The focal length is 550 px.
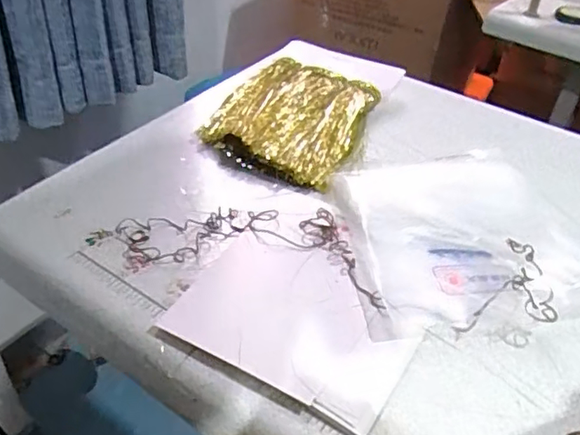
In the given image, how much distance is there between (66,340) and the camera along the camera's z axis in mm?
1299

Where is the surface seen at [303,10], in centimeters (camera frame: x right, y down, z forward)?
(3.0, -47.1, 125.5)

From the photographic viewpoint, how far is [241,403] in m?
0.375

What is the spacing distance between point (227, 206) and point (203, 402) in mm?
194

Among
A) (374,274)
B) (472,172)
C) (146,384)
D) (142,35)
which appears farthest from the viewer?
(142,35)

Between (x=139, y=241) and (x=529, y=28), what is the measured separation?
0.827 m

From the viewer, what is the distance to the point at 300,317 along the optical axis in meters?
0.416

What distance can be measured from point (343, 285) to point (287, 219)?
92 millimetres

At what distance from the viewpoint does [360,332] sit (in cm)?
41.3

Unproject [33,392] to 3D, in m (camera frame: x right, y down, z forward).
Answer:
(-0.594, 0.405, 1.271)

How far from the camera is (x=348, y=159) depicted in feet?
1.919

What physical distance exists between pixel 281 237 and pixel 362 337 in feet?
0.406

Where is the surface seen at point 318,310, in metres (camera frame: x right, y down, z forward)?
(0.021, 0.071, 0.423)

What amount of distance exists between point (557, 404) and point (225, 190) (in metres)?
0.336

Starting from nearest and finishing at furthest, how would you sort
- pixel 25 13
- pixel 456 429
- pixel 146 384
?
1. pixel 456 429
2. pixel 146 384
3. pixel 25 13

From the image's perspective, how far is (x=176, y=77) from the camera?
3.515 ft

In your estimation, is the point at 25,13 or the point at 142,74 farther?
the point at 142,74

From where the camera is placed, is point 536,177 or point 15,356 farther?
point 15,356

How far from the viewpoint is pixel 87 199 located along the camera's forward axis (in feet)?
1.726

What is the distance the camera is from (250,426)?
367mm

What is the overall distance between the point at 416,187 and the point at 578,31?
61.6 centimetres

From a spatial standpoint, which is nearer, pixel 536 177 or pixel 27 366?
pixel 536 177

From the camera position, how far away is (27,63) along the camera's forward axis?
834 millimetres
